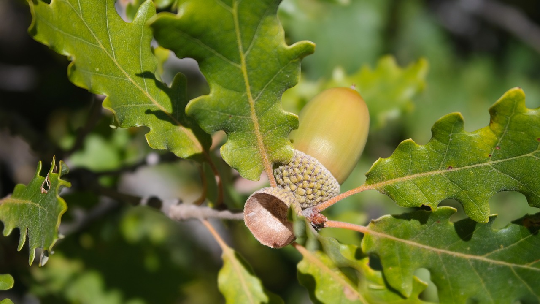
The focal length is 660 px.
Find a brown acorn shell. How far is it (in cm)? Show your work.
Position in the image: (270, 216)
Endpoints: (263, 188), (276, 248)
Apparent size = √((276 - 263)² + (248 - 188)²) = 61 px
True size ≈ 1.3 cm
Depth = focal length · true size / apparent size = 660 · 1.3 / 61 = 14.1 cm
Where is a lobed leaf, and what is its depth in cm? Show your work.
Position in the image: (346, 277)
Endpoints: (300, 261), (423, 302)
Apparent size = √((423 - 300)² + (302 - 261)²) = 130 px
True size ≈ 2.9 cm
Depth = focal length · true size / apparent size = 660 · 2.9 / 130 = 14.7 cm
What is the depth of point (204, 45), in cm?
12.1
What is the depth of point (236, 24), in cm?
11.9
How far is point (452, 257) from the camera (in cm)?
14.3
